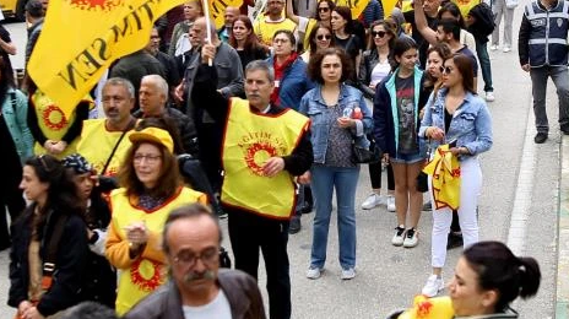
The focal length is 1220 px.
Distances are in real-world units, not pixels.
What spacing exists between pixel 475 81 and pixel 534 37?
482 centimetres

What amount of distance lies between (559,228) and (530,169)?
8.06 feet

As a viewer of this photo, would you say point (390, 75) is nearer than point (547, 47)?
Yes

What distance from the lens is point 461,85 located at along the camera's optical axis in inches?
344

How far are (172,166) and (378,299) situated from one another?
132 inches

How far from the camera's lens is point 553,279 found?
901 cm

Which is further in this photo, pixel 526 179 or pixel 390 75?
pixel 526 179

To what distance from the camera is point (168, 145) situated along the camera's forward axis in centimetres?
584

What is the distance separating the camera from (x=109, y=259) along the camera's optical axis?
553cm

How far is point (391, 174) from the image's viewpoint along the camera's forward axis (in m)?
11.4

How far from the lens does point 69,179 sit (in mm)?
5488

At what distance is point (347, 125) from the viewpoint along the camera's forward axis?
8.57 metres

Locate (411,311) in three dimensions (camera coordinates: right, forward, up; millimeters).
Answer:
(416, 4078, -498)

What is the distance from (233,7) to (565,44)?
11.8 ft

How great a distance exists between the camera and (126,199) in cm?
558

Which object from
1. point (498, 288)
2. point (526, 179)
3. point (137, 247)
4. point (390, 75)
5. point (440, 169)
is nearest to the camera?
point (498, 288)

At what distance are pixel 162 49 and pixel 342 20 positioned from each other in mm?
2151

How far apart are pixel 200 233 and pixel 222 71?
247 inches

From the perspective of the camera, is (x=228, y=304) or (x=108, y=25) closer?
(x=228, y=304)

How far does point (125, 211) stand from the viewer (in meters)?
5.53

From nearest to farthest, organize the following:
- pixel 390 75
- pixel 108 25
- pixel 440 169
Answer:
pixel 108 25 → pixel 440 169 → pixel 390 75

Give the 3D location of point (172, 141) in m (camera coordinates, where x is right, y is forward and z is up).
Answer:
(-0.58, 6.30, 0.09)

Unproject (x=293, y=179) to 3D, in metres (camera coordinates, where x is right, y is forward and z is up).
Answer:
(0.05, 7.39, -0.12)
